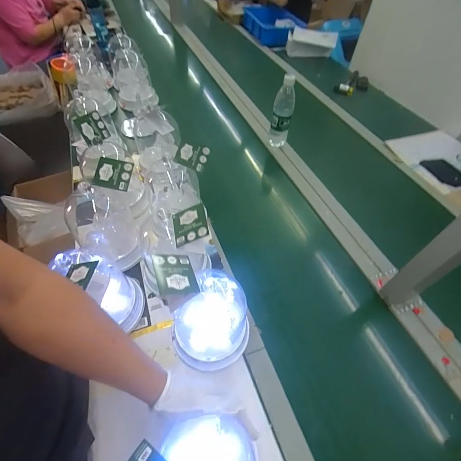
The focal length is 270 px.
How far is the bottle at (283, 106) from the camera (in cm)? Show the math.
Edges: (289, 73), (275, 147)
Real span ~ 24.4 cm
Apparent span = sqrt((289 - 275)**2 + (147 - 73)**2) = 75 px
Depth = focal length * real span / apparent span = 270 * 24.4 / 75 = 87.8 cm
